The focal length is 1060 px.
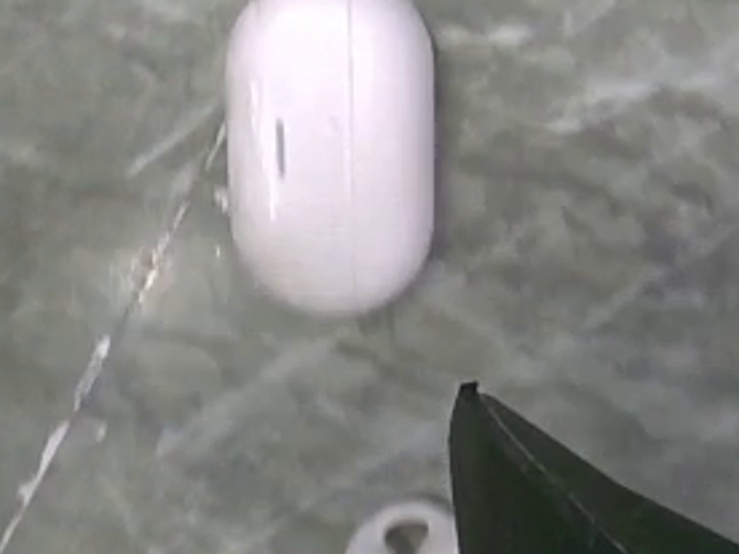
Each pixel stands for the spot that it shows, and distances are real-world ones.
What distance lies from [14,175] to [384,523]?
0.364 feet

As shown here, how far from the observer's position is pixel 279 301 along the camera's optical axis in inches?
8.28

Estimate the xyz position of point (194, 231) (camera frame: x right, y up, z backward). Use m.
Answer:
(-0.038, 0.010, -0.225)

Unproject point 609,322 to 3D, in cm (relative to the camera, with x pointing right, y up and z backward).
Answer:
(4.8, -0.9, -22.3)

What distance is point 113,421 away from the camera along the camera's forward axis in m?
0.234

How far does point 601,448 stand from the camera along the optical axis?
228 mm

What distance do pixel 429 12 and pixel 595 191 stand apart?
49 mm

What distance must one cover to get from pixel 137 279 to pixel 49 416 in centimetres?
3.9

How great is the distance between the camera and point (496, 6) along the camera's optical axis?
0.696 ft

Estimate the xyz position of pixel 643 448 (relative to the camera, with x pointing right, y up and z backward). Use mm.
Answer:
(57, -36, -228)

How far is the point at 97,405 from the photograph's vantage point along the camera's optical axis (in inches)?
9.20

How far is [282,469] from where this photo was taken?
23.4 centimetres

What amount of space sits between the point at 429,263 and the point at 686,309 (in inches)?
2.06

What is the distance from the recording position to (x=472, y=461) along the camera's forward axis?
136 mm

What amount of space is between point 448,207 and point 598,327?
40 mm

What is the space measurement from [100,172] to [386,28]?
0.072 m

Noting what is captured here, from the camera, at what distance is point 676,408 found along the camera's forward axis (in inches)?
8.88

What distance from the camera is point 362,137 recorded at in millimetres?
195
